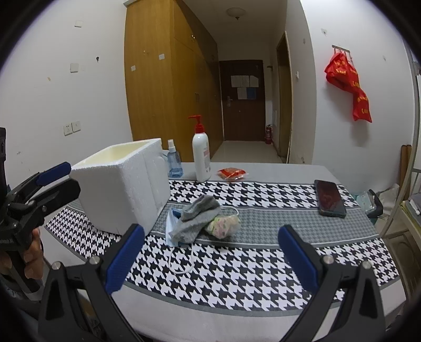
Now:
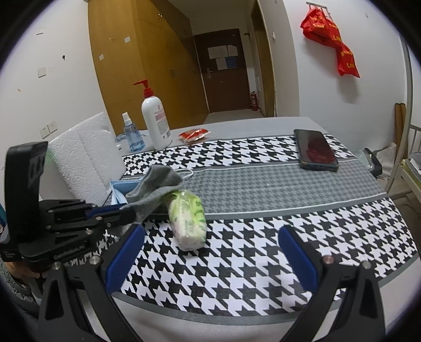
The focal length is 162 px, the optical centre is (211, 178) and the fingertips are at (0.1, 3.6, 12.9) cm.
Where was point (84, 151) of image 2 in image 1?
[146, 176]
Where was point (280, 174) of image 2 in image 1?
[305, 218]
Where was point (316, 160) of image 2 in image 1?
[330, 208]
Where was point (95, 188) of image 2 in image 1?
[151, 211]
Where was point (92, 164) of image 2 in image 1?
[151, 188]
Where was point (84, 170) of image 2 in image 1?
[145, 193]
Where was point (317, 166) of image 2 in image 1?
[331, 213]
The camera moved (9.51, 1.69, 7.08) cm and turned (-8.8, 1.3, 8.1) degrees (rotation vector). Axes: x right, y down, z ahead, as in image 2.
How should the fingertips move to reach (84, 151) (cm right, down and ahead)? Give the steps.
Match in image 1: (146, 176)
Lens distortion: too large to triangulate
Depth ~ 22.7 cm
Right of the camera ~ -23.2 cm
Down from the camera ~ -5.0 cm
From the fingertips = (right, down, depth) - fingertips = (-23.2, -5.0, 22.7) - (0.1, 3.6, 12.9) = (-23.3, -8.6, 9.8) cm
Between the fingers? no
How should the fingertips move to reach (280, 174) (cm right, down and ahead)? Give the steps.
Match in image 1: (305, 218)
Lens distortion: too large to triangulate
Depth ~ 24.8 cm
Right of the camera ~ 11.4 cm
Down from the camera ~ -0.8 cm
From the fingertips = (right, down, depth) - fingertips = (11.4, -0.8, 24.8) - (0.1, 3.6, 12.9) = (11.3, -4.4, 11.9) cm
Between the fingers? no
